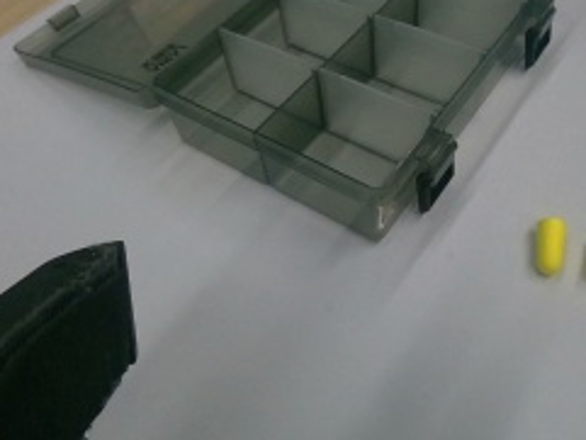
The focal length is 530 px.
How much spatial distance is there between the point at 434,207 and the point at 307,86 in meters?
0.08

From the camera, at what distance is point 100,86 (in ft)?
1.04

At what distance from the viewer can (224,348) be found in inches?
8.83

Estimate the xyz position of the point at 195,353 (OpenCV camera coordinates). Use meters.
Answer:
(-0.040, 0.056, 0.225)

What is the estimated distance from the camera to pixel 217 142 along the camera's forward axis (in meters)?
0.27

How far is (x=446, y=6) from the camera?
29.4 centimetres

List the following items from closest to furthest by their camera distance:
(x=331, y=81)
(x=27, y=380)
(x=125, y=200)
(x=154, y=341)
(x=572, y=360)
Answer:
1. (x=27, y=380)
2. (x=572, y=360)
3. (x=154, y=341)
4. (x=331, y=81)
5. (x=125, y=200)

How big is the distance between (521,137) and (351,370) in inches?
5.97

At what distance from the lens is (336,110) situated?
26.5cm

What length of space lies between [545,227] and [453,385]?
0.08 m

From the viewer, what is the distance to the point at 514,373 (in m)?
0.20

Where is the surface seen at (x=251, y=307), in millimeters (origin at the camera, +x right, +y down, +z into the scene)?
(-18, 38, 233)

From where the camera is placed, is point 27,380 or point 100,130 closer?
point 27,380

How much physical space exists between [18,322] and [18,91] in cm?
31.8

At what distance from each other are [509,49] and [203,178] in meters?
0.18

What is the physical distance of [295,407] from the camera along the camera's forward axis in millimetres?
207

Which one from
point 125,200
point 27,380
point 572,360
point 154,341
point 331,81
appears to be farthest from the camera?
point 125,200

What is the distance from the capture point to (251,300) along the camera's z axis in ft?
0.77

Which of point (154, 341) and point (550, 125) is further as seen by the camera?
point (550, 125)

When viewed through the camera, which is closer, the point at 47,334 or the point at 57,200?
the point at 47,334

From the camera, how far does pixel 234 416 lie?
20.8 cm

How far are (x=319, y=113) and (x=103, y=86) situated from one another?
0.13 meters

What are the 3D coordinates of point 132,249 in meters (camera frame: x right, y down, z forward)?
(-0.076, 0.014, 0.259)
